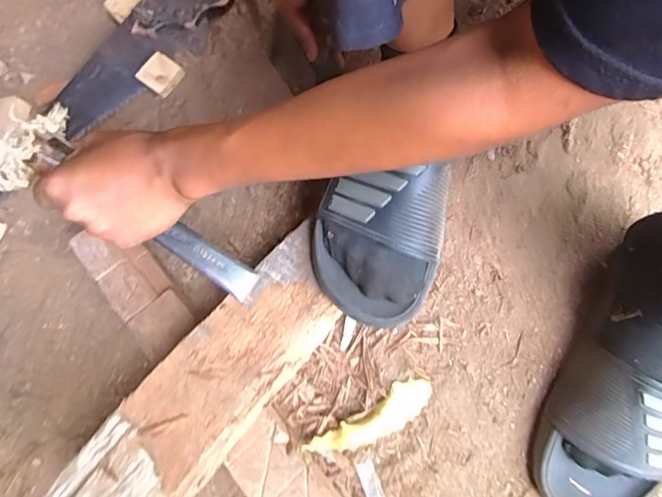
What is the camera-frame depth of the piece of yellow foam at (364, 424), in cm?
40.1
